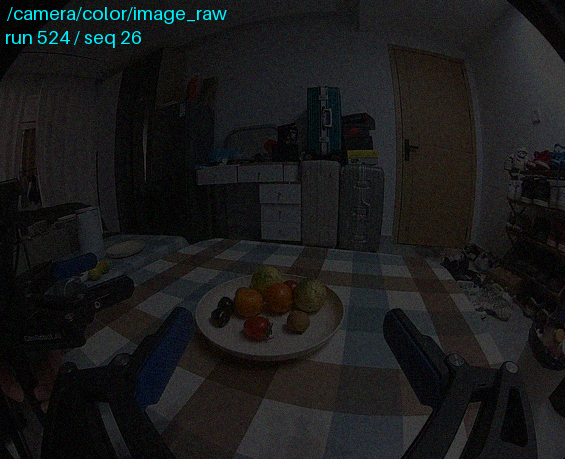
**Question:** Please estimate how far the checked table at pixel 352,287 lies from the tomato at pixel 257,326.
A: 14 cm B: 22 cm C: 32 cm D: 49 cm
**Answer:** B

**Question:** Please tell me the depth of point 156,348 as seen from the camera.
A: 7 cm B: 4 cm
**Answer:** A

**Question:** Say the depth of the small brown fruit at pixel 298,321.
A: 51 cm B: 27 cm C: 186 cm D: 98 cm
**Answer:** B

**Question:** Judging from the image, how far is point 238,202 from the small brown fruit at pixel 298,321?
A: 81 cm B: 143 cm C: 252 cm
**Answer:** C

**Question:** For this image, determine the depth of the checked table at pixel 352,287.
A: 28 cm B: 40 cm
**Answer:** B

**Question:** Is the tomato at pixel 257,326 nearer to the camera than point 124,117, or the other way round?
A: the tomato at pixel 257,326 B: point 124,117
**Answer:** A

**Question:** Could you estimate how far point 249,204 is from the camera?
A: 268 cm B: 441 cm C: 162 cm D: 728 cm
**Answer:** A

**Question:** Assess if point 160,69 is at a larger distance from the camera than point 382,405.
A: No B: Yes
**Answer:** B

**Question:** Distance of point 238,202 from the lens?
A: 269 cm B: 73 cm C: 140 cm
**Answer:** A

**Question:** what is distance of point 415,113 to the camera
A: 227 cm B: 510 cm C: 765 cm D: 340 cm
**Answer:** A

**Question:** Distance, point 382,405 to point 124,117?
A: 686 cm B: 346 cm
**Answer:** B

